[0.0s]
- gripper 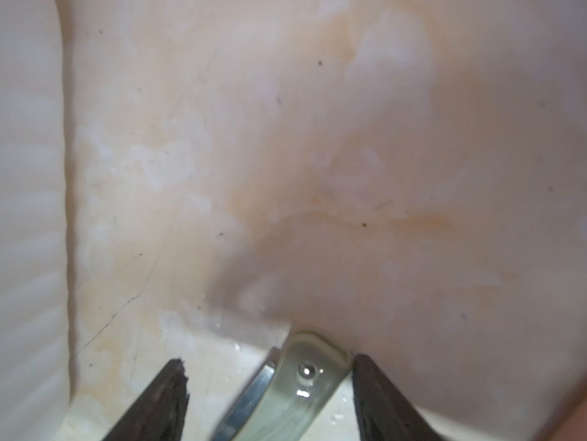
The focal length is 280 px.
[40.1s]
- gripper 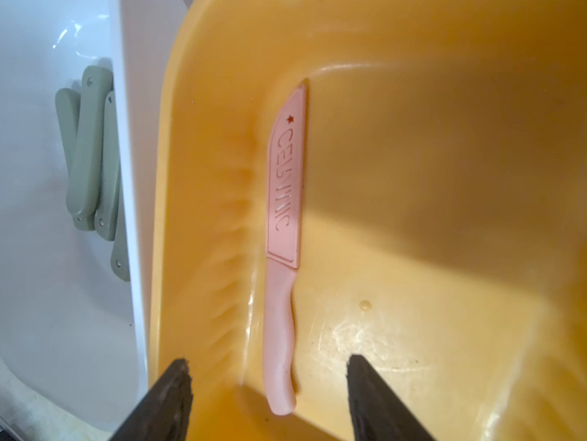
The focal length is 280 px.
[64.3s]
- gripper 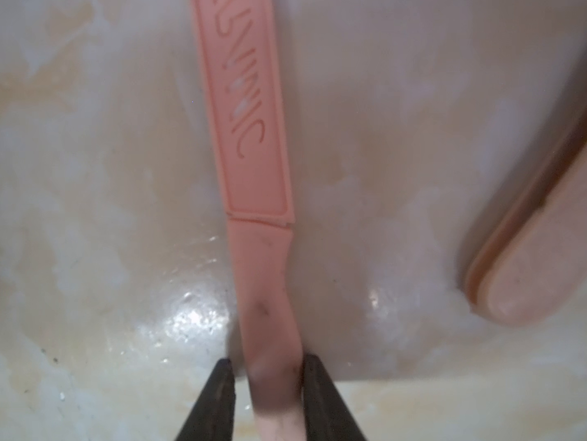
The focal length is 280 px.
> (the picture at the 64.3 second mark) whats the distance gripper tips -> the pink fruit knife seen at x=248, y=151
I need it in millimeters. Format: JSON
{"estimate_mm": 72}
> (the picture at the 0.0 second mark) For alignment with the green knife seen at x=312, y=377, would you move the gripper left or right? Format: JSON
{"estimate": "right"}
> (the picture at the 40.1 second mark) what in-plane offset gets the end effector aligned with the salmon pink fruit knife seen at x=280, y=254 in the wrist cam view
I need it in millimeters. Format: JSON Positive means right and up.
{"right_mm": 9, "up_mm": 2}
